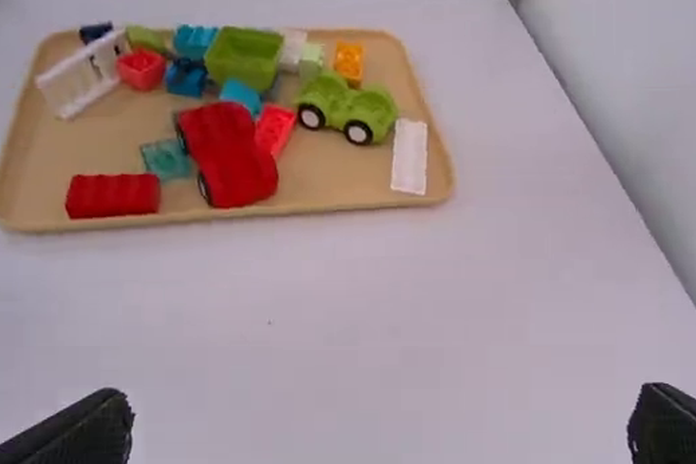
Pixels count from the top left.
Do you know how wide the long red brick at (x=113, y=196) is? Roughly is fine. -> 0.03 meters.
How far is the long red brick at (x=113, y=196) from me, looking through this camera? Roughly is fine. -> 0.40 meters.
